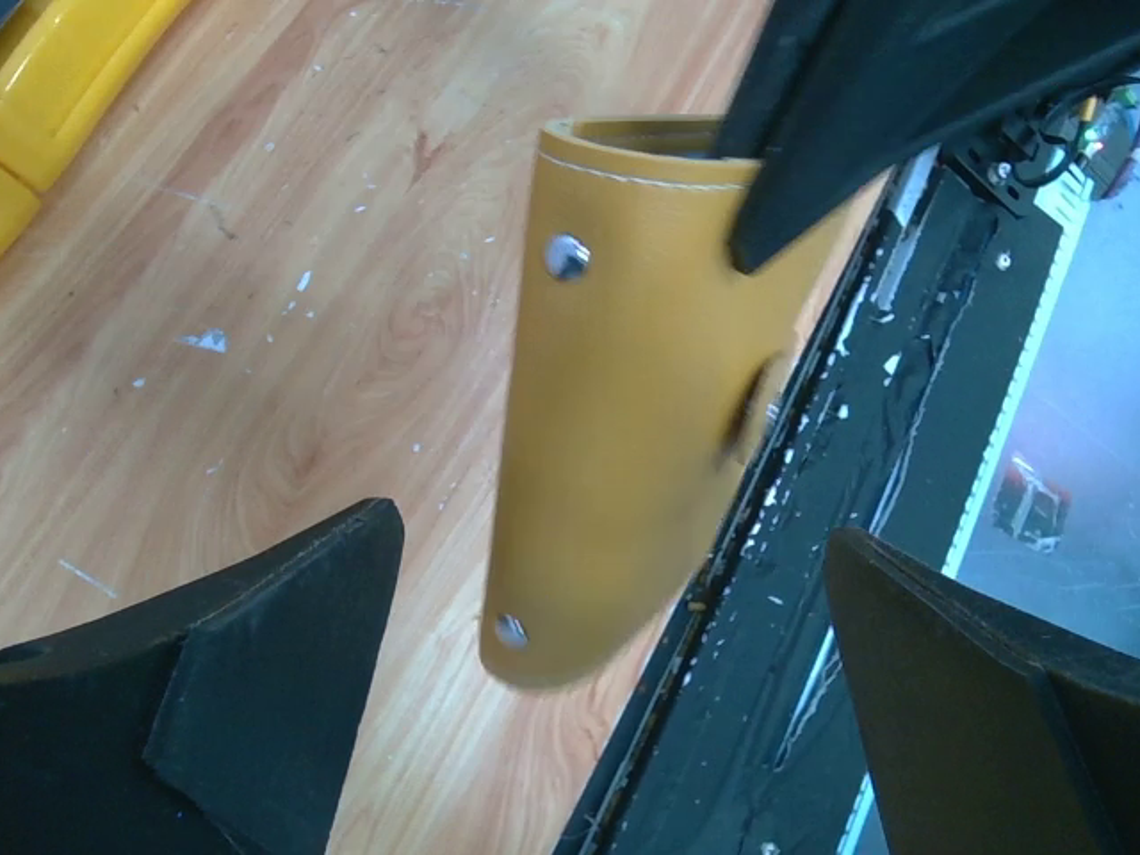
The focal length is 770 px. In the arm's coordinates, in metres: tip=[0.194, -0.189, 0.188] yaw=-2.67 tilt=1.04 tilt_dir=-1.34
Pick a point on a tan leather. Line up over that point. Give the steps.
Tan leather: at (652, 339)
Where the gripper would land: (597, 531)
Error right in the image: about -0.007 m (measured in the arm's xy plane; from this camera angle, the point appears right of the landing spot)
Error up in the image: about 0.028 m
Image right, in the arm's axes = (cos(yaw), sin(yaw)) = (cos(-2.67), sin(-2.67)) = (-0.891, -0.454)
Image up, in the arm's axes = (-sin(yaw), cos(yaw)) = (0.454, -0.891)
Move = error right * image right + error up * image up = -0.007 * (-0.891, -0.454) + 0.028 * (0.454, -0.891) = (0.019, -0.022) m
New position = tip + move = (0.194, -0.189) + (0.019, -0.022) = (0.213, -0.211) m
Length of the move = sqrt(0.019^2 + (-0.022)^2) = 0.029 m
Lined up to begin with (within 0.02 m)? 0.029 >= 0.02, so no
